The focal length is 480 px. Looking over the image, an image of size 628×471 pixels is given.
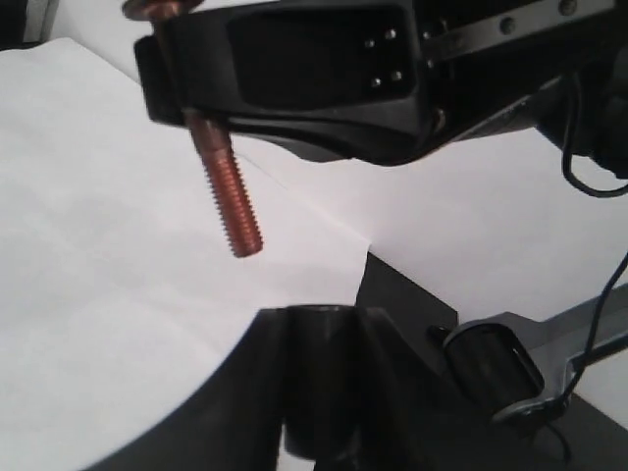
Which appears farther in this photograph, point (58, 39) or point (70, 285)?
point (58, 39)

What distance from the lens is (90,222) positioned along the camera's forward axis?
1.664 feet

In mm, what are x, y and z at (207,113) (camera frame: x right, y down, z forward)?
(-24, -23, 109)

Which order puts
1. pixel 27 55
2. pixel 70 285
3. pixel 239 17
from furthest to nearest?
pixel 27 55 > pixel 70 285 > pixel 239 17

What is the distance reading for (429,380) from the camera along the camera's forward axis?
0.272 ft

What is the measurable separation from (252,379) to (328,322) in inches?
1.14

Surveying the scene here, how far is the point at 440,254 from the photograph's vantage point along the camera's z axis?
0.760m

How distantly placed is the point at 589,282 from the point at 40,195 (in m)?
0.716

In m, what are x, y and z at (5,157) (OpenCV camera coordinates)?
(-0.326, -0.060, 0.515)

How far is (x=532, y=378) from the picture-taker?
460mm

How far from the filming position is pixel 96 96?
69.7 centimetres

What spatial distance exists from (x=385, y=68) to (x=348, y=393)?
81 mm

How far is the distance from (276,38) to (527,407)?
45.0cm

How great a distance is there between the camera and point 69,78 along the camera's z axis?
2.276 ft

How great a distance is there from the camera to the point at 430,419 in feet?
0.232

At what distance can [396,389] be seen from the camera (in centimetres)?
8.0

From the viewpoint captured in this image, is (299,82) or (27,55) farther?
(27,55)

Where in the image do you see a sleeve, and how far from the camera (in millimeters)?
(319, 329), 108 millimeters
